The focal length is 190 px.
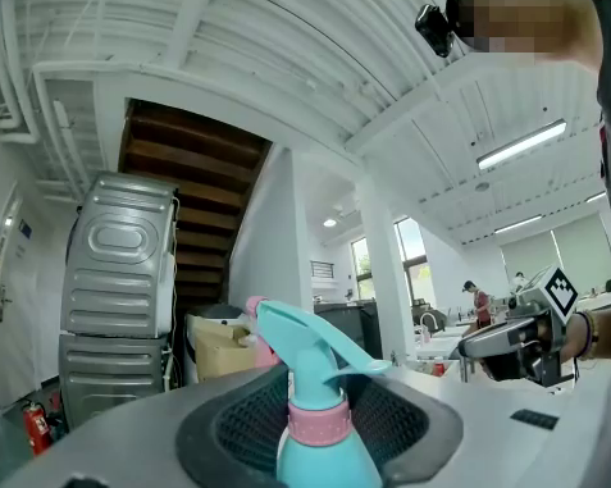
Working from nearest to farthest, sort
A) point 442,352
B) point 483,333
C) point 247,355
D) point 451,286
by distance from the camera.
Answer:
point 483,333 → point 247,355 → point 442,352 → point 451,286

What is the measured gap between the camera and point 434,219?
352.2 cm

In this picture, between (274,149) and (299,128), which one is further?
(274,149)

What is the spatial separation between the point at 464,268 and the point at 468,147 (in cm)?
429.3

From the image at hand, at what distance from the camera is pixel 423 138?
1.841 m

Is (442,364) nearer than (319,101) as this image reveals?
Yes

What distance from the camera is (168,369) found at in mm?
697

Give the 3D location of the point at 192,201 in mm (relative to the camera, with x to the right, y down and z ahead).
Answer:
(-1113, -442, 1780)

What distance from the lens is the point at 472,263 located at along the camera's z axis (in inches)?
181.76

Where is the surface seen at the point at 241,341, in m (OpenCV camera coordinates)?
(-0.296, 0.437, 0.785)

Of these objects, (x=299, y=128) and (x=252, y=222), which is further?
(x=252, y=222)

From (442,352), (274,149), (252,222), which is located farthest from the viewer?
(252,222)

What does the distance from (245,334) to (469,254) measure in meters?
6.388

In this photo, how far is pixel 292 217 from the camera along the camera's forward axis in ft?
4.828

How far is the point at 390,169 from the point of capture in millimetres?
2348

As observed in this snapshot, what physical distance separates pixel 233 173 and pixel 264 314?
6.359 feet

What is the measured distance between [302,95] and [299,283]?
1530mm

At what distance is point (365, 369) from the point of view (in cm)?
6.9

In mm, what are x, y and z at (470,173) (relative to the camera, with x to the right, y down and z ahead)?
(2372, -1103, 2262)

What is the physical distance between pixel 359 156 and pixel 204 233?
6.149ft

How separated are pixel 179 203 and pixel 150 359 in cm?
154.2

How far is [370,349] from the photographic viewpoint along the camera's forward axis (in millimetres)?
1587

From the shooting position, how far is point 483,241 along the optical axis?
14.629 ft
